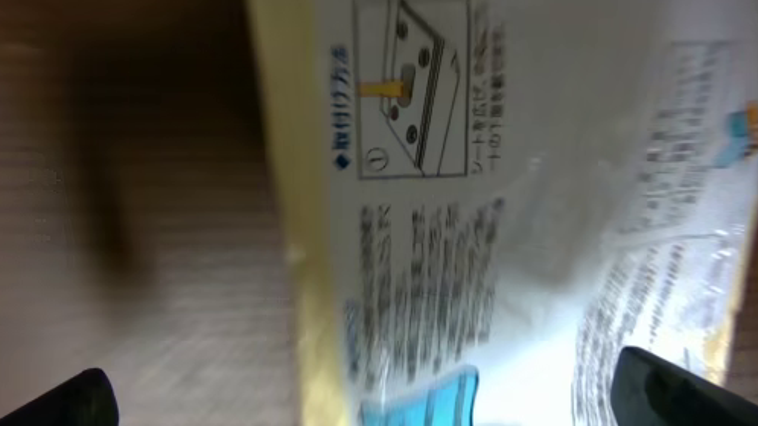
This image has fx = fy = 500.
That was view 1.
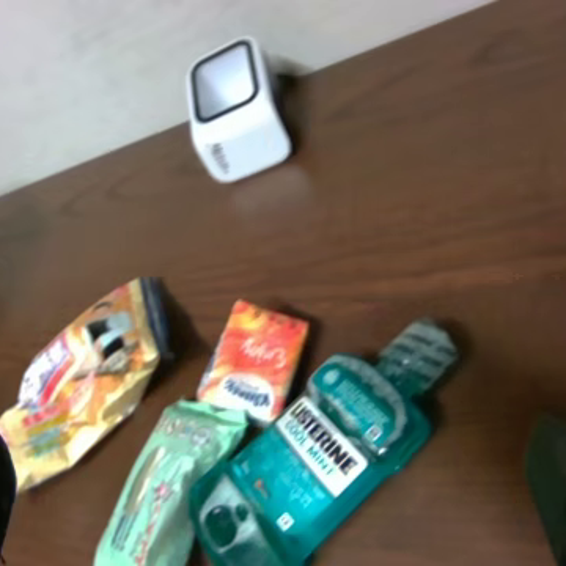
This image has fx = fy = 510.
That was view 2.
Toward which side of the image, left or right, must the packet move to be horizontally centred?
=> right
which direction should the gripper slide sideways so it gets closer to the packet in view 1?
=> right
